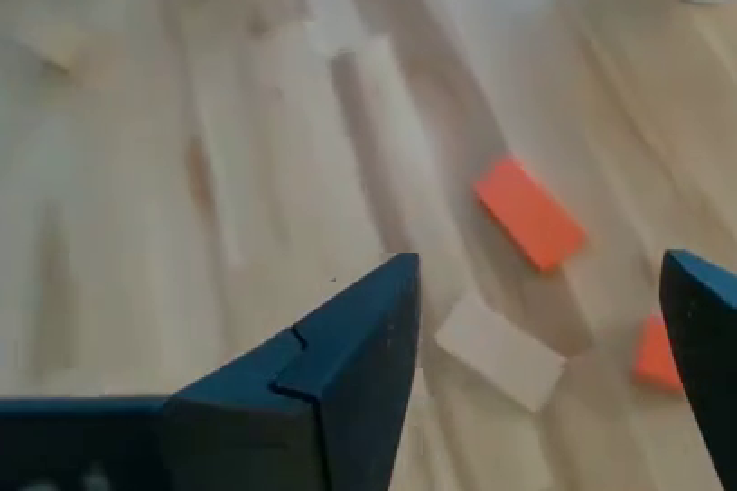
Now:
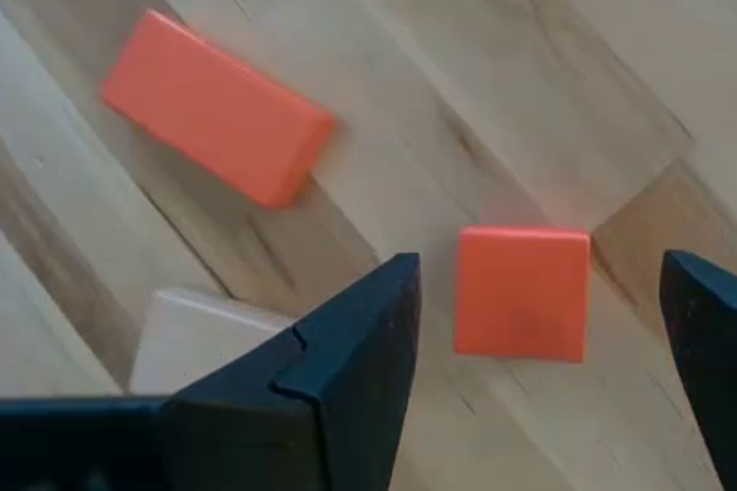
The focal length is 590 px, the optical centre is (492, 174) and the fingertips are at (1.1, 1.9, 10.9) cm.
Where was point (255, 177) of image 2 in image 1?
[539, 249]
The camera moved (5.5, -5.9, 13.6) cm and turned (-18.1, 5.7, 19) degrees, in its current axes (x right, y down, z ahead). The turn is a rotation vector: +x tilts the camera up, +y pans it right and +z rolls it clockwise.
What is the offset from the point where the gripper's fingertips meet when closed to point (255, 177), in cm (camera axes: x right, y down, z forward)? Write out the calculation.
Same point in image 1: (539, 249)
Lens distortion: small
Corrected for the turn = (539, 249) rotated by (18.1, -5.7, -19) degrees = (472, 54)
Disparity in x = 472 - 255 = 217 px
Pixels from centre = 472 - 492 = -20 px
Depth = (focal length * move right - pixels from centre * move ahead) / disparity = (590 * 5.5 - (-20) * 13.6) / 217 = (3245 - (-272)) / 217 = 3517 / 217 = 16.2 cm
Right of the camera = (x - centre x) * depth / focal length = (255 - 492) * 16.2 / 590 = -6.5 cm
Down from the camera = (y - centre y) * depth / focal length = (177 - 174) * 16.2 / 590 = 0.1 cm
Offset = (right, down, depth) - fingertips = (-6.5, 0.1, 16.2) - (1.1, 1.9, 10.9) = (-7.6, -1.8, 5.3) cm
Between the fingers? no
